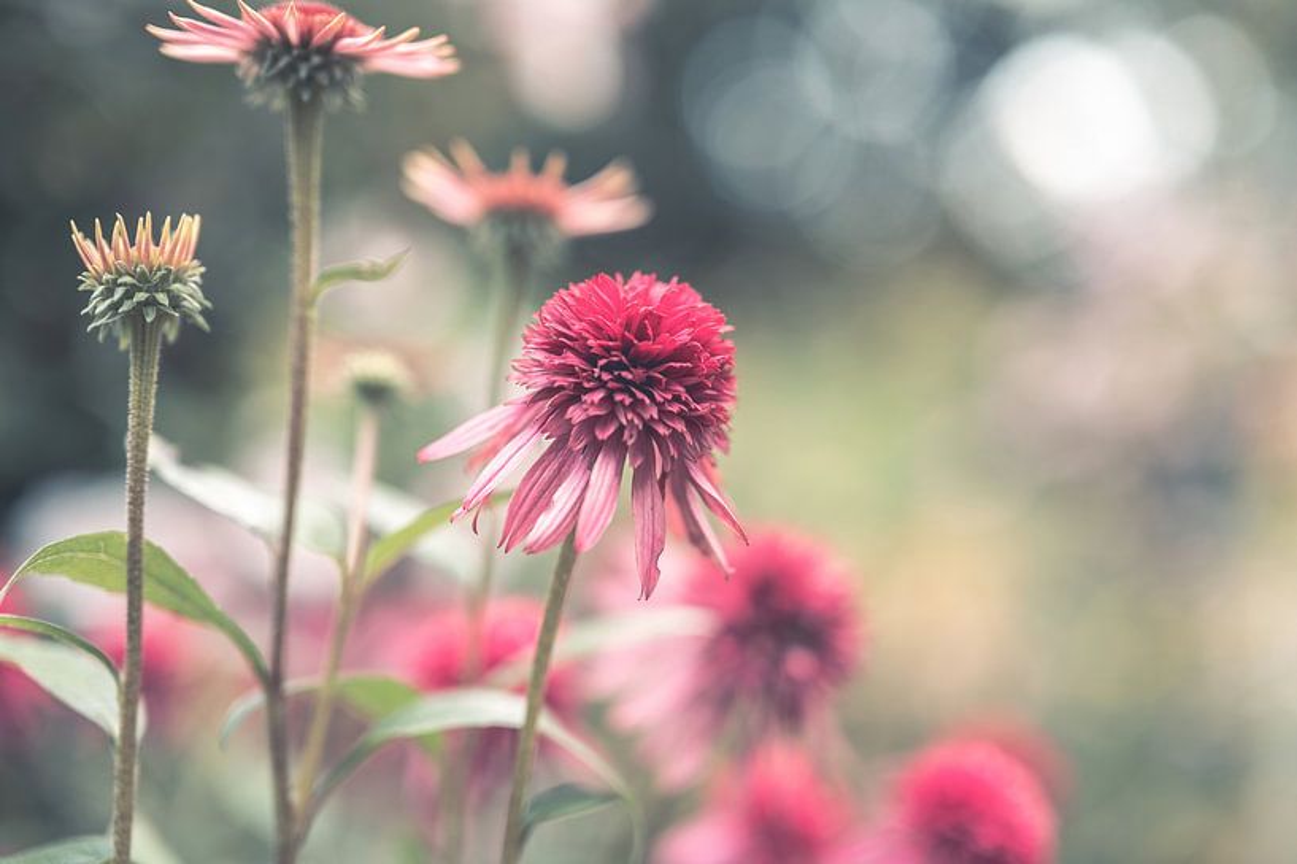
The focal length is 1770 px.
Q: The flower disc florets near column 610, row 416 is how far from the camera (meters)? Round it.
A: 0.43 meters
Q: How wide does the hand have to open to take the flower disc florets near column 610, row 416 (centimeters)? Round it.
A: 8 centimeters
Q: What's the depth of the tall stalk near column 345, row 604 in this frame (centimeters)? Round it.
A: 47 centimeters
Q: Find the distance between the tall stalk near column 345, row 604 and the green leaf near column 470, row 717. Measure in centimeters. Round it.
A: 5 centimeters
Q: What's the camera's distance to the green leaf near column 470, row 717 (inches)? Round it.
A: 17 inches
